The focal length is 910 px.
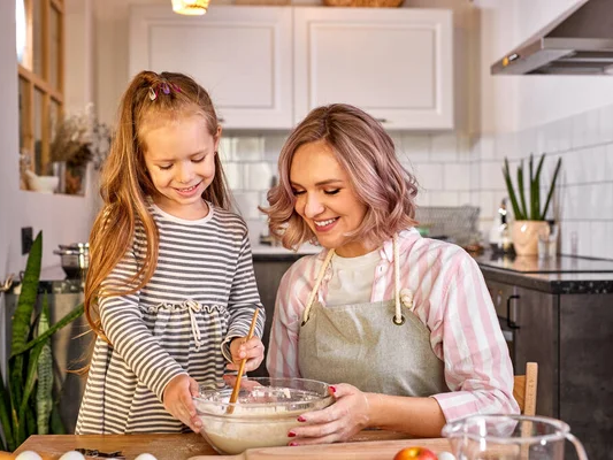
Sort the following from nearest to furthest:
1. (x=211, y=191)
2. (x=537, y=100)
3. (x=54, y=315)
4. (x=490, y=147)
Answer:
(x=211, y=191) < (x=54, y=315) < (x=537, y=100) < (x=490, y=147)

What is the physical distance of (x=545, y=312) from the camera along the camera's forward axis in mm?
2925

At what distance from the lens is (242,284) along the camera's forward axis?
189 centimetres

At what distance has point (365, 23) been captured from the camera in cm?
511

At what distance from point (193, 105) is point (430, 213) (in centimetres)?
385

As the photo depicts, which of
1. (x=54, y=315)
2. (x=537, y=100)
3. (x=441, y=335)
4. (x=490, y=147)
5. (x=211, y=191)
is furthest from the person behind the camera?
(x=490, y=147)

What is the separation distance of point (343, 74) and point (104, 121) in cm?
145

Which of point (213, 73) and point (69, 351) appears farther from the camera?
point (213, 73)

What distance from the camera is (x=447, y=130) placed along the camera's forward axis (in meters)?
5.27

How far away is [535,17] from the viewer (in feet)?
14.6

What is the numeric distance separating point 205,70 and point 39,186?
4.78 ft

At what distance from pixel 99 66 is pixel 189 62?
0.69 m

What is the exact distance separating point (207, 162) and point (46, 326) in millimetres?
1557

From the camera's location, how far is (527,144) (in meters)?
4.74

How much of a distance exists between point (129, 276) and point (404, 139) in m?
4.00

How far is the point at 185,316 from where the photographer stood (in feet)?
5.80

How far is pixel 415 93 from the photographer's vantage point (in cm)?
516

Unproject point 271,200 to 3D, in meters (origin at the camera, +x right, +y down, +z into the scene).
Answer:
(-0.07, -0.06, 1.73)

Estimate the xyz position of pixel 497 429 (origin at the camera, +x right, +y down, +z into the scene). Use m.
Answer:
(0.20, 0.21, 0.97)

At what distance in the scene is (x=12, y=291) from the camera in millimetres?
3082

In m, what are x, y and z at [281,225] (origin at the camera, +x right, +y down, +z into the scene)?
(-0.05, -0.01, 1.79)

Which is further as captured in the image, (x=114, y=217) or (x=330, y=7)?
(x=330, y=7)

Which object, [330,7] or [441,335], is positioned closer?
[441,335]
